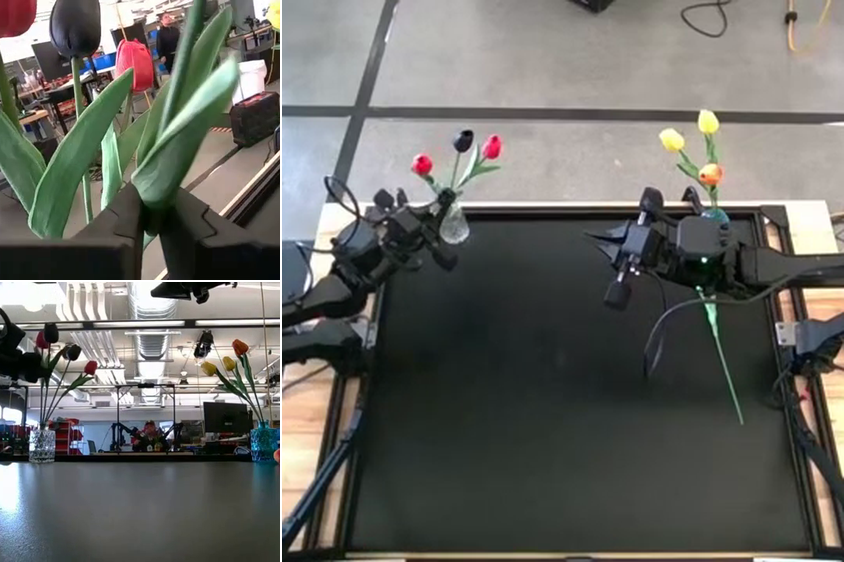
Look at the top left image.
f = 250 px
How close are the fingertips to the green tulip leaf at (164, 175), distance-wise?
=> 4.0 centimeters
